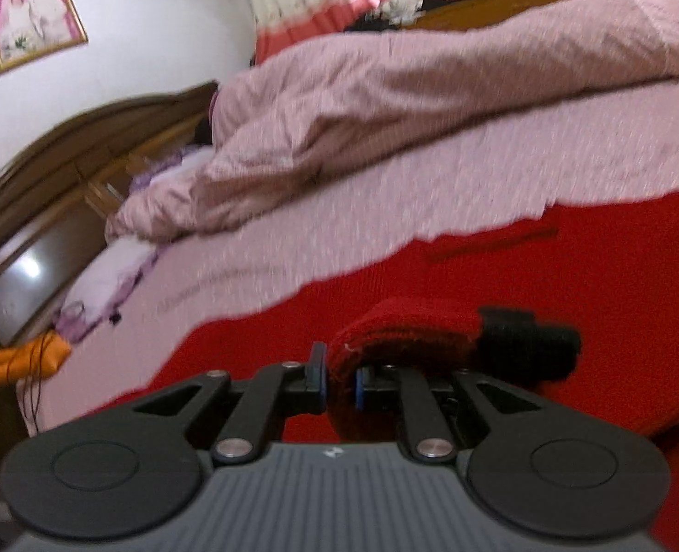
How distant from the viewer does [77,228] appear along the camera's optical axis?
3.279ft

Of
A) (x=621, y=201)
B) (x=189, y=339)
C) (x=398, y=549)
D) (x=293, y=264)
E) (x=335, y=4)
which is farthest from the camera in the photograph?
(x=335, y=4)

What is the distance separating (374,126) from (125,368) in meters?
0.56

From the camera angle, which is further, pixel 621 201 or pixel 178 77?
pixel 178 77

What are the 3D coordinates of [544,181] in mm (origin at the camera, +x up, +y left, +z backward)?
(102, -228, -323)

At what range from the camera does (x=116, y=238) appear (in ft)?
3.36

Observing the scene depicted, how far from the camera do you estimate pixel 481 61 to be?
0.45 m

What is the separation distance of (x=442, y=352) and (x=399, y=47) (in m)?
1.29

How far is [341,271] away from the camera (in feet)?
1.22

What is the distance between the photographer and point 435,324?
0.325ft

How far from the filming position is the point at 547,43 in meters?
0.40

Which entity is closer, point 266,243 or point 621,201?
point 621,201

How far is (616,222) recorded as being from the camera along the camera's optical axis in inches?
8.07

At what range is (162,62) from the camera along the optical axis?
1.53 m

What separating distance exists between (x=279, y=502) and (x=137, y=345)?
52.1 cm

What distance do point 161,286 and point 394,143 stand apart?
525 millimetres

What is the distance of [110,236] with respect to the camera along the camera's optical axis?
102.6 centimetres

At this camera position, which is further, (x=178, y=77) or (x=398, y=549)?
(x=178, y=77)

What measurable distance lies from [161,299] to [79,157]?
1.07 meters

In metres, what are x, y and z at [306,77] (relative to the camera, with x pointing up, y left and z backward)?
(0.613, 0.100, -0.935)

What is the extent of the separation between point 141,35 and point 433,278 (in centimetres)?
216.2

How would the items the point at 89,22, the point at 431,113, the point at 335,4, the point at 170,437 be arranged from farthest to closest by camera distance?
the point at 335,4
the point at 89,22
the point at 431,113
the point at 170,437

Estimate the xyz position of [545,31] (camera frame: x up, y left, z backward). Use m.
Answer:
(0.424, -0.364, -0.404)
